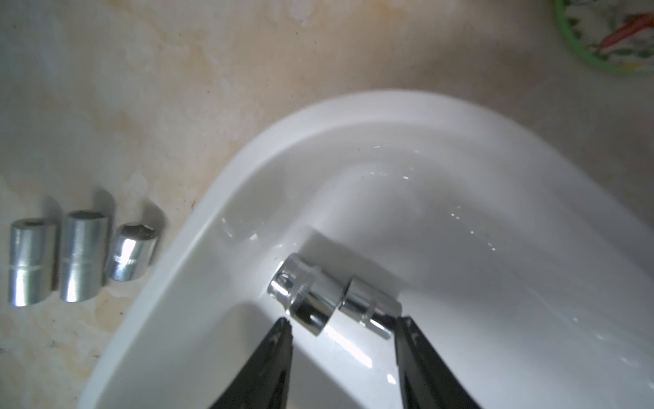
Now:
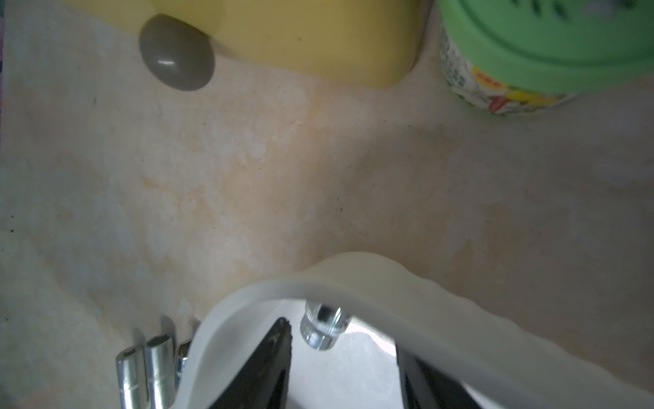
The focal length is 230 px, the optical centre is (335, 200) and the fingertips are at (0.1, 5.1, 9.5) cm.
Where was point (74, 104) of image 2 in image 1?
out of view
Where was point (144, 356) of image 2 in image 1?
[60, 231]
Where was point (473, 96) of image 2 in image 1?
[599, 18]
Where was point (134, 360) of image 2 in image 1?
[40, 234]
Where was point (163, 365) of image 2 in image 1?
[90, 246]
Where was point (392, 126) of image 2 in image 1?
[477, 36]
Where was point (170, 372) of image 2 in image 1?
[98, 257]
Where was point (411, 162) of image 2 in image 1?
[485, 83]
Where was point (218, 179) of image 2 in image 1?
[232, 28]
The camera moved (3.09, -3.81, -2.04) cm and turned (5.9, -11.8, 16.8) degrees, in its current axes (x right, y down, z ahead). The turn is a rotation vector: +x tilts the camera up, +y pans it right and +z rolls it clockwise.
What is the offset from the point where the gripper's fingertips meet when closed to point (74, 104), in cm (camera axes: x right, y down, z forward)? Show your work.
In image 1: out of view, so can't triangulate
Depth ≈ 18.9 cm
Right of the camera ≈ -21.6 cm
Down from the camera ≈ -7.3 cm
From the fingertips = (right, down, depth) - fingertips = (-21.6, -7.3, 18.9) - (0.1, 5.1, 9.5) = (-21.7, -12.4, 9.4) cm
Is that point where the fingertips would close? no
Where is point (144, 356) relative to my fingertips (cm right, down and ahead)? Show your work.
In image 1: (60, 231)
Lens distortion: small, but non-square pixels can throw off triangulation
Depth ≈ 16.8 cm
Right of the camera ≈ -14.0 cm
Down from the camera ≈ 10.7 cm
From the fingertips = (right, down, depth) - fingertips = (-14.0, 10.7, 16.8) - (0.1, 5.1, 9.5) = (-14.1, 5.6, 7.3) cm
Is that point where the fingertips would close? no
